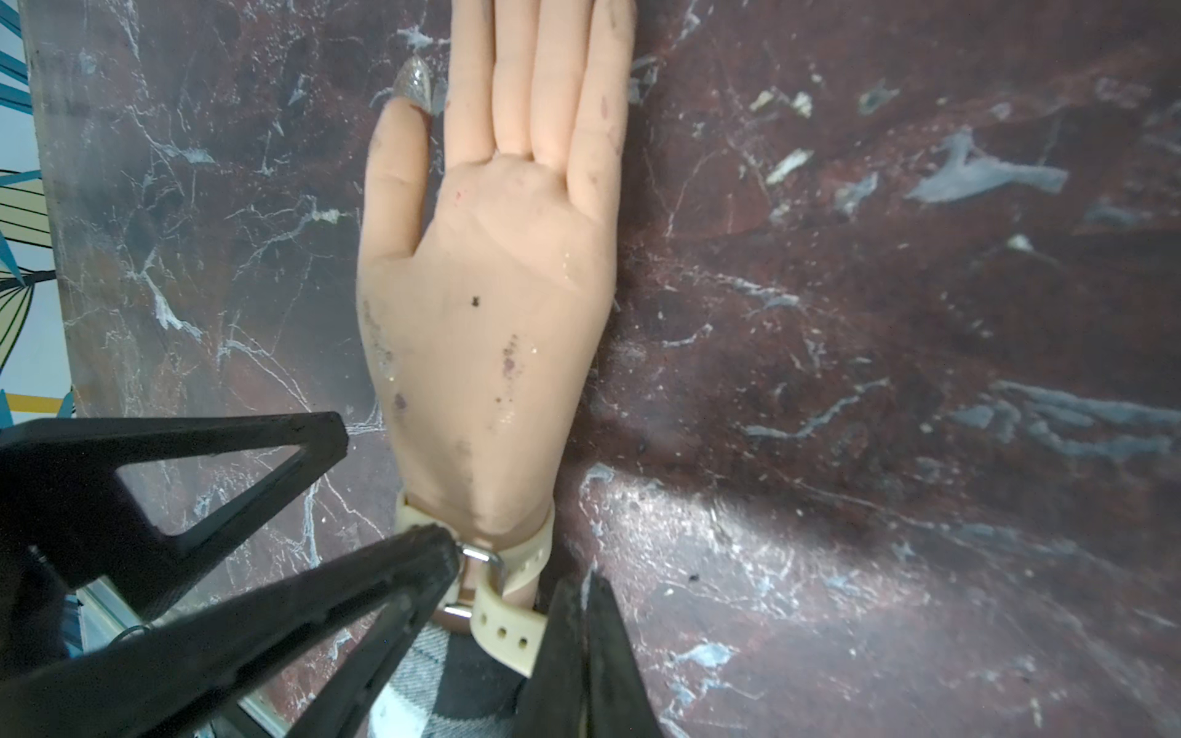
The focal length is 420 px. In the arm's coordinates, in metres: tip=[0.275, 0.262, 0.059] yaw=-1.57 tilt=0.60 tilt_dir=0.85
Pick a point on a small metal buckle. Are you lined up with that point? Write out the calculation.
Small metal buckle: at (478, 556)
Spot straight below the gripper: (649, 514)
Error right in the picture ≈ -0.034 m
Error up in the picture ≈ 0.000 m
Picture right, in the arm's axes = (cos(yaw), sin(yaw)) = (cos(-1.57), sin(-1.57)) = (0.001, -1.000)
Picture up, in the arm's axes = (-sin(yaw), cos(yaw)) = (1.000, 0.001)
Move = error right × picture right + error up × picture up = -0.034 × (0.001, -1.000) + 0.000 × (1.000, 0.001) = (0.000, 0.034) m
Goal = tip + move = (0.275, 0.262) + (0.000, 0.034) = (0.275, 0.296) m
Distance to move = √(0.000² + 0.034²) = 0.034 m
Lined up (within 0.02 m)? 0.034 ≥ 0.02, so no
